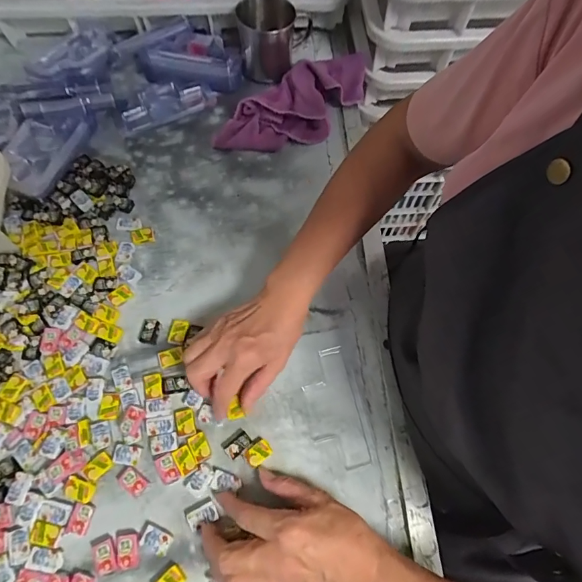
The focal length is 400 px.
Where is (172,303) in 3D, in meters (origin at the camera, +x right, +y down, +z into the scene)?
(-0.136, 0.014, 0.456)

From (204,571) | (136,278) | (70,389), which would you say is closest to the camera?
(204,571)

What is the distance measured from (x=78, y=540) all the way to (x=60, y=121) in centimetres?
49.3

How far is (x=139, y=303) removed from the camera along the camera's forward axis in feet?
1.495

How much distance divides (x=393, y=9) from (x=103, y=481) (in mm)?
633

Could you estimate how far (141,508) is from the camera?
37.4 cm

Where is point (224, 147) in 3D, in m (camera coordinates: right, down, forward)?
(-0.091, -0.196, 0.541)

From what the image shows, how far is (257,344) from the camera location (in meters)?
0.369

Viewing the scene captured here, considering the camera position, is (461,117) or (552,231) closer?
(552,231)

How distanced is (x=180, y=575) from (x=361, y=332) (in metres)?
0.287

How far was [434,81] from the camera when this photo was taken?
34.1 centimetres

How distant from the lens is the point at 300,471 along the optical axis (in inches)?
15.42

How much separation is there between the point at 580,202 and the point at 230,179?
1.329ft

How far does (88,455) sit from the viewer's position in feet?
1.272

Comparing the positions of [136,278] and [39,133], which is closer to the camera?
[136,278]

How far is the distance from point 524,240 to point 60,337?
0.443m

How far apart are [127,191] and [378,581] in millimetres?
493

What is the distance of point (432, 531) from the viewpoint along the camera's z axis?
36.9cm

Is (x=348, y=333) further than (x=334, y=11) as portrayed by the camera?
No

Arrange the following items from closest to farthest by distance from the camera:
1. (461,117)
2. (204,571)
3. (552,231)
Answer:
(552,231), (461,117), (204,571)

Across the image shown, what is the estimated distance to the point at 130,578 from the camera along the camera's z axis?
352mm

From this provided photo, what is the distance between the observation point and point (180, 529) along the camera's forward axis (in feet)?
1.209

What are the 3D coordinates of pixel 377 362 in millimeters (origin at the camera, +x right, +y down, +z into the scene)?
(94, 78, 436)
